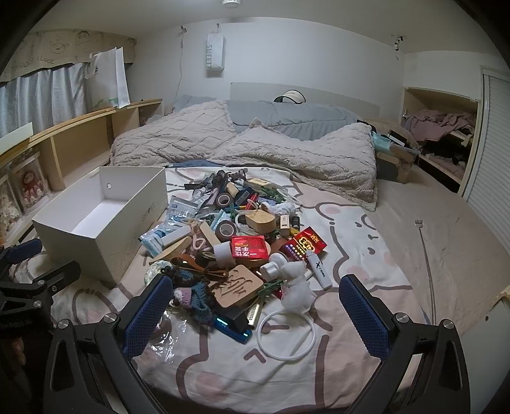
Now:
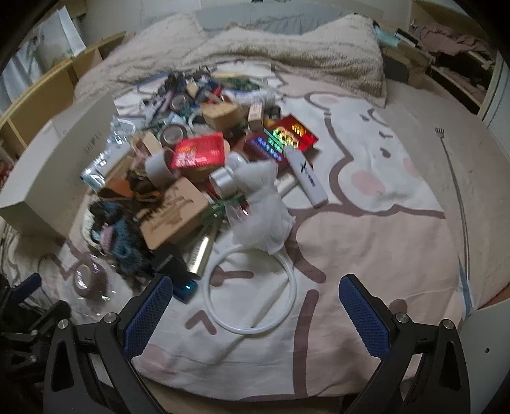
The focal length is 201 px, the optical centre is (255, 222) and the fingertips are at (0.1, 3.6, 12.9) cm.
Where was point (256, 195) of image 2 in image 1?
[294, 280]
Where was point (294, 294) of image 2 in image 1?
[315, 337]
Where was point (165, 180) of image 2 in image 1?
[229, 264]
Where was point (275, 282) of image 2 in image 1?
[302, 331]
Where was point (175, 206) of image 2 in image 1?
[238, 282]
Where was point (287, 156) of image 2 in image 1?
[308, 257]
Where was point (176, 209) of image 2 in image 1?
[239, 284]
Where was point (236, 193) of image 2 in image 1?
[278, 279]
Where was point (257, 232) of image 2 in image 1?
[295, 301]
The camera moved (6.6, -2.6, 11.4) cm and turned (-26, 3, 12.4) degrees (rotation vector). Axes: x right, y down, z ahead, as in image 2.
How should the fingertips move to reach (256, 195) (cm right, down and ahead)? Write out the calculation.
Match in image 1: (294, 280)
Lens distortion: too large to triangulate
Depth ≈ 15.6 cm
Right of the camera = (x - centre x) × depth / focal length = (256 - 255) × 15.6 / 201 = 0.1 cm
Down from the camera = (y - centre y) × depth / focal length = (195 - 222) × 15.6 / 201 = -2.1 cm
Offset = (right, down, depth) - fingertips = (0.1, -2.1, 15.6) - (0.1, 3.6, 12.9) = (0.0, -5.7, 2.7) cm
Between the fingers? no
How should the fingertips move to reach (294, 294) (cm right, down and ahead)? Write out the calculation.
Match in image 1: (315, 337)
Lens distortion: too large to triangulate
Depth ≈ 15.7 cm
Right of the camera ≈ 3.3 cm
Down from the camera ≈ 6.0 cm
Offset = (right, down, depth) - fingertips = (3.3, 6.0, 15.7) - (0.1, 3.6, 12.9) = (3.2, 2.4, 2.8) cm
Between the fingers? no
